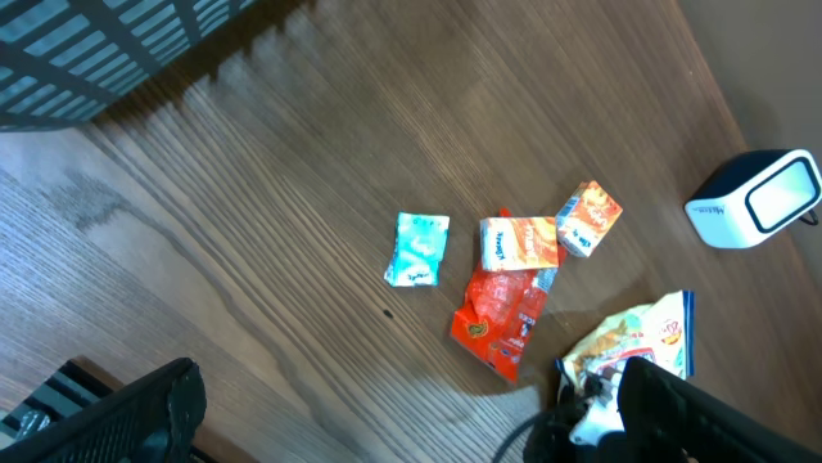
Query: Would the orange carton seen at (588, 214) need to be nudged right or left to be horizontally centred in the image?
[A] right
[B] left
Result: B
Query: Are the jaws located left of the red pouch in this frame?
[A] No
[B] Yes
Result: B
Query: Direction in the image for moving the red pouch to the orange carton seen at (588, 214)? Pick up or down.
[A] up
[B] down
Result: A
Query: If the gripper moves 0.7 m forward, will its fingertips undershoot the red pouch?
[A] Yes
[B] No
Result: B
